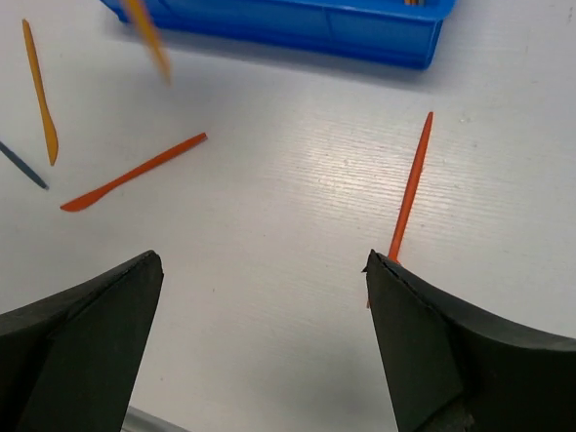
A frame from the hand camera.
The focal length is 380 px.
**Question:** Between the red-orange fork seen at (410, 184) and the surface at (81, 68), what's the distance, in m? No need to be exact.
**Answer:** 0.38

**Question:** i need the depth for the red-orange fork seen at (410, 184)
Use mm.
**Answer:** 329

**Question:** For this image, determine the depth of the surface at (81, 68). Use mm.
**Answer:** 427

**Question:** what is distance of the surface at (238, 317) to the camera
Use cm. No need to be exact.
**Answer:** 35

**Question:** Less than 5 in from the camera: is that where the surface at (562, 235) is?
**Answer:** No.

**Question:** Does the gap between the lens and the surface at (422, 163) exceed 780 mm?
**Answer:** No.

